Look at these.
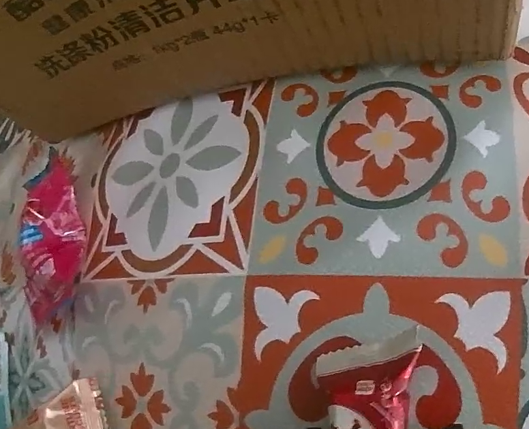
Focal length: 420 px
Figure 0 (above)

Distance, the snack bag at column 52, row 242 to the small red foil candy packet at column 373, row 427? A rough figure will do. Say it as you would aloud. Sixteen centimetres
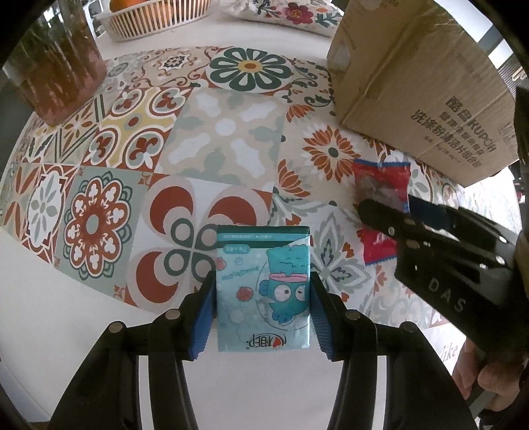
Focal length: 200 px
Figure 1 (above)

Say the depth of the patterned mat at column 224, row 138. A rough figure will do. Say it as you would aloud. Fifteen centimetres
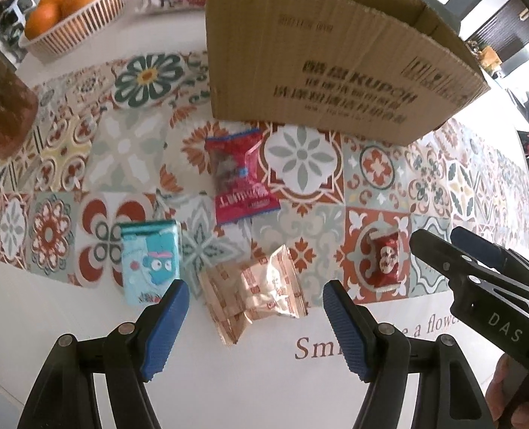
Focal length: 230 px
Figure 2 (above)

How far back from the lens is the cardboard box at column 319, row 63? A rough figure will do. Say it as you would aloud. Thirteen centimetres
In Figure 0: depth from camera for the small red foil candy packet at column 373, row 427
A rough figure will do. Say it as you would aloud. Ten centimetres
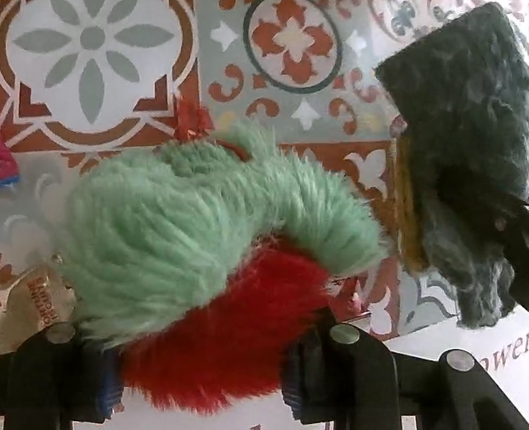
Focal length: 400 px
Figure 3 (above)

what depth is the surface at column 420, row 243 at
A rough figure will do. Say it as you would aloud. Seventeen centimetres
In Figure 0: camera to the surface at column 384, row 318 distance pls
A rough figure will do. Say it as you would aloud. Twelve centimetres
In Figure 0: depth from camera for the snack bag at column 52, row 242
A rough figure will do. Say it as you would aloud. Eighteen centimetres
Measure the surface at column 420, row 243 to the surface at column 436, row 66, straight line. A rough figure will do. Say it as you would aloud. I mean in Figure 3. Eight centimetres
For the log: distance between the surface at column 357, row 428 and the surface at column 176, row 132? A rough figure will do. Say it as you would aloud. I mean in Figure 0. Fifteen centimetres
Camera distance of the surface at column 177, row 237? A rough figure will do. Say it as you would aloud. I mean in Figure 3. Seven centimetres
